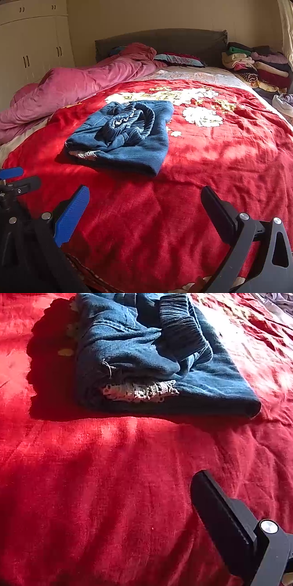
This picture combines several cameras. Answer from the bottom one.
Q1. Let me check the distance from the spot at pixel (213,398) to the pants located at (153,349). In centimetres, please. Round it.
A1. ~7 cm

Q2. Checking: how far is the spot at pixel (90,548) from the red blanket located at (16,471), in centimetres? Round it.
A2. ~7 cm

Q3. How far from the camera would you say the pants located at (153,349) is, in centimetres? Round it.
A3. ~20 cm

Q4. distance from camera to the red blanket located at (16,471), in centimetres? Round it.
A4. ~15 cm

